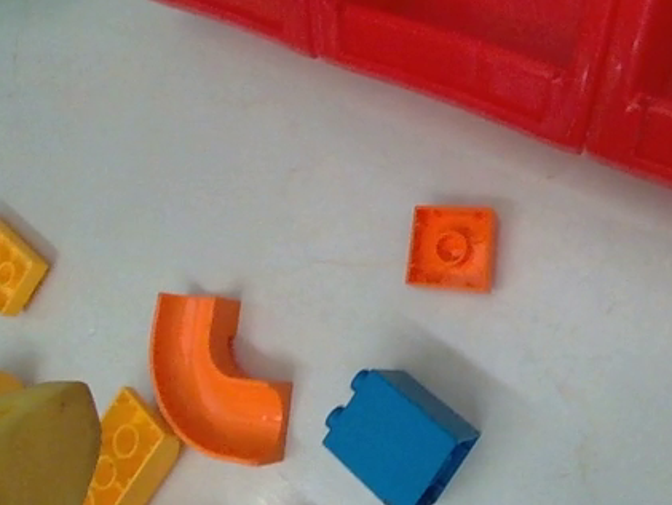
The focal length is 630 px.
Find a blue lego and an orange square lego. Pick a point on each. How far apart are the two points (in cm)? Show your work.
Blue lego: at (404, 443), depth ≈ 20.7 cm
Orange square lego: at (454, 238), depth ≈ 24.3 cm
Difference in the image plane ≈ 6.8 cm
Depth difference = 24.3 − 20.7 = 3.6 cm
Straight-line distance = √(difference in the image plane² + depth difference²) = √(6.8² + 3.6²) = 7.7 cm
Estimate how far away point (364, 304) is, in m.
0.26
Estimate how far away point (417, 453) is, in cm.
20.4
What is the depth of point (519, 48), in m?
0.26
